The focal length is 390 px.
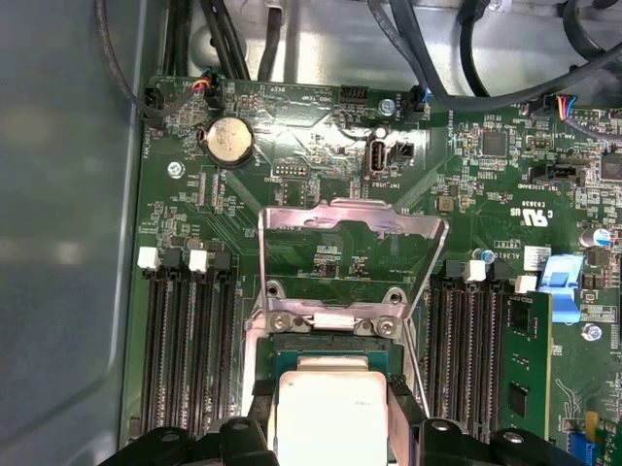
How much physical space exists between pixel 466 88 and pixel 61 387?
0.706 feet

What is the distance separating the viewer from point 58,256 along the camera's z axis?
0.121 m

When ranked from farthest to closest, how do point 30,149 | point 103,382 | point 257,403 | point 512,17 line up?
point 512,17 → point 103,382 → point 257,403 → point 30,149

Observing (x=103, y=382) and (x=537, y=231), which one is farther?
(x=537, y=231)

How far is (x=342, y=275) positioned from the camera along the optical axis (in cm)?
17.4

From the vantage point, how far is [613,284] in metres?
0.179

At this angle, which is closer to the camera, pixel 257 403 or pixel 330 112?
pixel 257 403

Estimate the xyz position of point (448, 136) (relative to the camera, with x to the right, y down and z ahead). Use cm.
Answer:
(6.5, -4.7, 18.0)

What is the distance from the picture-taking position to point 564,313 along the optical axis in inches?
6.70

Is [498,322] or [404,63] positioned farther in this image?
[404,63]

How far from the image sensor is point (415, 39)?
0.434ft

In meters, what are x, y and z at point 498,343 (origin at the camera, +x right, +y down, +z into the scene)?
(0.084, 0.047, 0.170)

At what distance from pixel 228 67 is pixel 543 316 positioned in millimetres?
177

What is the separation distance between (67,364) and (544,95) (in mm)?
221

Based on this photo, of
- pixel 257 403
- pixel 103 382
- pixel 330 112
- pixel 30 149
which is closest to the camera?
pixel 30 149

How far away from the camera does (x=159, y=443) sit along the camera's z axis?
95 mm

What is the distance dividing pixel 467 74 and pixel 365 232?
9.5 cm

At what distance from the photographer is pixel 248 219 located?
17.4 cm

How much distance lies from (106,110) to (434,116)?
0.461ft

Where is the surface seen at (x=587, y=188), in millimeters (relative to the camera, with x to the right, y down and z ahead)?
(132, -23, 181)

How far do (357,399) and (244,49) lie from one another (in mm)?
174

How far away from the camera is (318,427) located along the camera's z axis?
149mm

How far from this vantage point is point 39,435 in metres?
0.117
